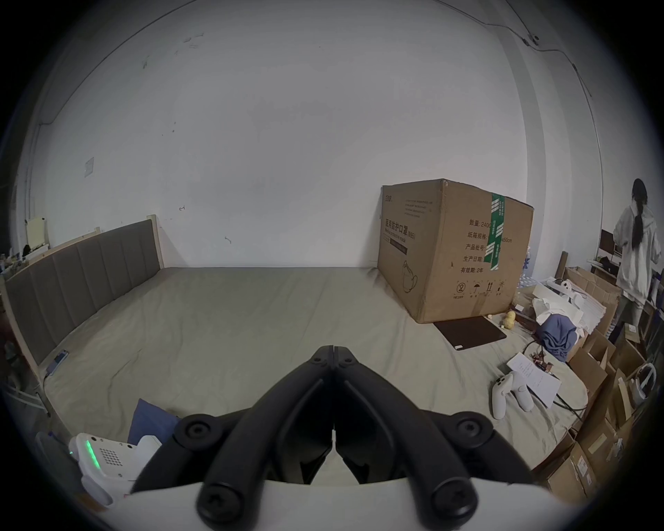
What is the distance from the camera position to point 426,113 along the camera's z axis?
89.7 cm

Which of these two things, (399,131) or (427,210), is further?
(399,131)

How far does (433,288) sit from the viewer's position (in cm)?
60.4

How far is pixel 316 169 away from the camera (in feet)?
3.311

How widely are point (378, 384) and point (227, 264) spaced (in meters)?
1.279

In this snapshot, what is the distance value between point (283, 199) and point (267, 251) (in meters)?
0.325

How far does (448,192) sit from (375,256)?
2.407 ft

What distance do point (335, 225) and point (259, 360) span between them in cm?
85.0

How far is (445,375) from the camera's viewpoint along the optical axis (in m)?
0.408

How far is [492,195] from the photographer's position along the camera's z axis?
502mm

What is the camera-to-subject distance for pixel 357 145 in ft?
3.198

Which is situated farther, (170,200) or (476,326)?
(170,200)

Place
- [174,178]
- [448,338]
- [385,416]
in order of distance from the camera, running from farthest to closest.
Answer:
[174,178], [448,338], [385,416]

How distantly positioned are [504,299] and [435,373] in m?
0.562

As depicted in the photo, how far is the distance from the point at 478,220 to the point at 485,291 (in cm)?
29.4

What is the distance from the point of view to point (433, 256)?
0.572 meters

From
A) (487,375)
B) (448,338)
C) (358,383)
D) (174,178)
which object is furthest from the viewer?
(174,178)

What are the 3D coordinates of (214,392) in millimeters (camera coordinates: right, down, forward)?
(-270, 291, 340)

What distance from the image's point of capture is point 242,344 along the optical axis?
51.3 centimetres

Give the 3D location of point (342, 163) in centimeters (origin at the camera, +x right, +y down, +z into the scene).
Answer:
(5.8, -57.4, 100.6)

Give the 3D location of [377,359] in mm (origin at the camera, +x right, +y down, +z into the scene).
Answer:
(123, 253, 487)

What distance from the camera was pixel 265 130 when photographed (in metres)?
0.903

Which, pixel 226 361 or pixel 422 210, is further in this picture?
pixel 422 210
